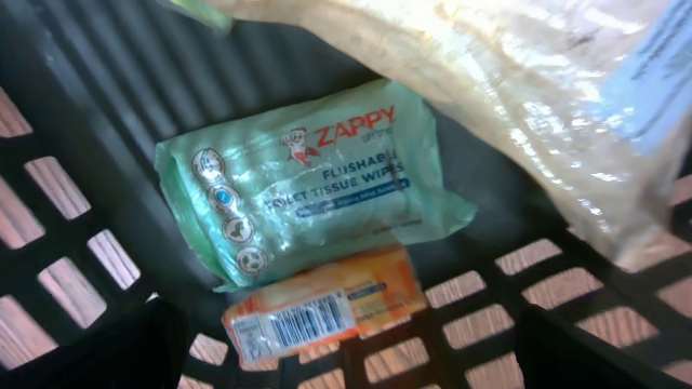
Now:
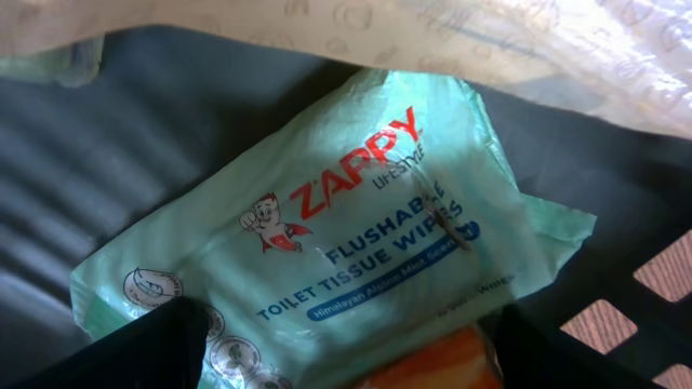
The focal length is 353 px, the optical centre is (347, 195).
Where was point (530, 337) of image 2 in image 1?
on the gripper
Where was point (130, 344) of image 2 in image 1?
on the gripper
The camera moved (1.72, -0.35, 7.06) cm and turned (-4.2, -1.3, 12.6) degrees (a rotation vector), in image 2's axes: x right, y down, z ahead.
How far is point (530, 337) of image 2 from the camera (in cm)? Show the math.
Match in image 1: it moves with the camera, so can't triangulate
Depth ≈ 7.9 cm
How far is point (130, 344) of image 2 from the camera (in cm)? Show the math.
Match in image 1: it moves with the camera, so can't triangulate
Depth ≈ 6.8 cm
